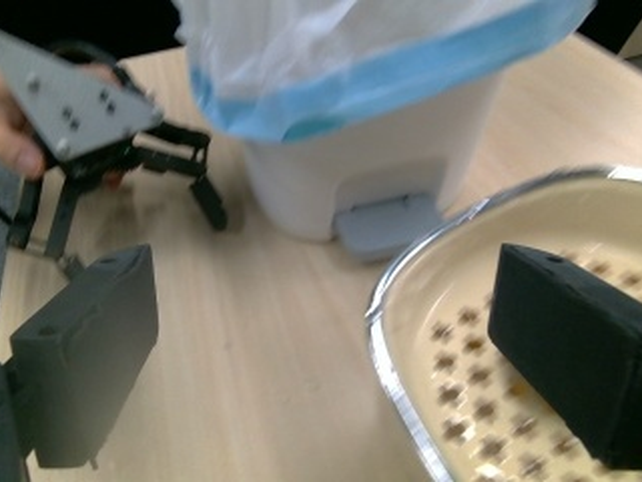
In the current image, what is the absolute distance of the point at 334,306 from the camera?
28.6cm

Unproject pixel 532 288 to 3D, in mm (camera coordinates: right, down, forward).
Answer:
(37, 8, 80)

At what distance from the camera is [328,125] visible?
0.175 meters

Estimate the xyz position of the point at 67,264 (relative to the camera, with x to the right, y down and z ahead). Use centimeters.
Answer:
(-15.9, 1.4, 26.0)

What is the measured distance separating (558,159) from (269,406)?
0.307 metres

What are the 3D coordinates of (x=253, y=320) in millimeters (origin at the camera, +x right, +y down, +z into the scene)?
(-44, 51, 279)

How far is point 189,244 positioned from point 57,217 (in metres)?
0.092

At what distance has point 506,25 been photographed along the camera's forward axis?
0.165 metres

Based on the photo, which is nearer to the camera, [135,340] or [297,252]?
[135,340]

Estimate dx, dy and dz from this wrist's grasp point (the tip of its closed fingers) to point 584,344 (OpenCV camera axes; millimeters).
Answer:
(40, 9, -44)

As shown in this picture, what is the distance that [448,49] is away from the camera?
0.558 ft

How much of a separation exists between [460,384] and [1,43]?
0.843ft

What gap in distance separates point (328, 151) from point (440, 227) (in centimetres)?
10.9

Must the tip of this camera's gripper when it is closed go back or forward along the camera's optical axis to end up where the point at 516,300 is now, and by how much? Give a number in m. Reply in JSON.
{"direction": "back", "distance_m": 0.029}

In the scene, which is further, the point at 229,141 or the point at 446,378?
the point at 229,141

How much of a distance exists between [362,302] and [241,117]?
5.59 inches

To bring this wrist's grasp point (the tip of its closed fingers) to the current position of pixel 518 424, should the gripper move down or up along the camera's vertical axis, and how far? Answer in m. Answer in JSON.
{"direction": "down", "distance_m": 0.051}

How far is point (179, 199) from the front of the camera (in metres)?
0.349

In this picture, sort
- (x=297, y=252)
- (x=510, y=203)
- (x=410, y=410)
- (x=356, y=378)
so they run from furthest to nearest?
(x=297, y=252)
(x=356, y=378)
(x=510, y=203)
(x=410, y=410)

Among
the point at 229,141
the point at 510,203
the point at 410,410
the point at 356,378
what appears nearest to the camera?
the point at 410,410

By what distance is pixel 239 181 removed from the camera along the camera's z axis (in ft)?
1.188

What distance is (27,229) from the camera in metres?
0.251

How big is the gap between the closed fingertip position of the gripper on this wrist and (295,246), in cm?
20.7

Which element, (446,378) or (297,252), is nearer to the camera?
(446,378)

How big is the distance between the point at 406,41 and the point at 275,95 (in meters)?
0.054

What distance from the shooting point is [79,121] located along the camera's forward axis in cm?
22.2

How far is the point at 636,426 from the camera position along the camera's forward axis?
63 mm
